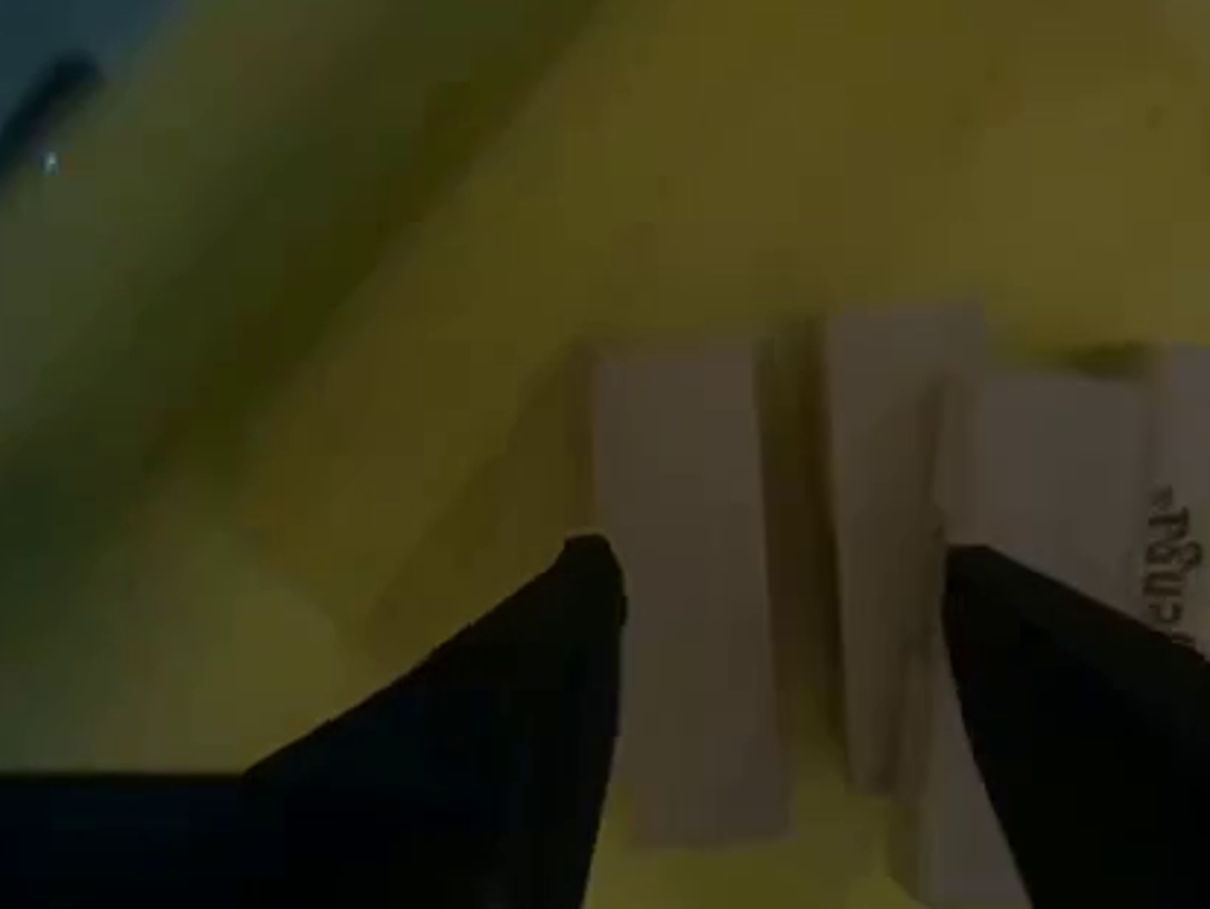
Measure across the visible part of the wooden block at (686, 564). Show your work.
True span ≈ 7.3 cm
Endpoints: (670, 352), (708, 842)
Span in pixels = √((708 - 670)² + (842 - 352)²) = 491 px
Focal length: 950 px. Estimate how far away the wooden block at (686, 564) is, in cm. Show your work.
Depth = focal length × true span / span in pixels = 950 × 7.3 / 491 = 14.1 cm
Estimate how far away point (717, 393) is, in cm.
13.8
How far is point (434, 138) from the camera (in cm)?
14.2
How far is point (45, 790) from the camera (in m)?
0.035
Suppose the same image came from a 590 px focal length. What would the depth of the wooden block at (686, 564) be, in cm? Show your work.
Depth = focal length × true span / span in pixels = 590 × 7.3 / 491 = 8.8 cm
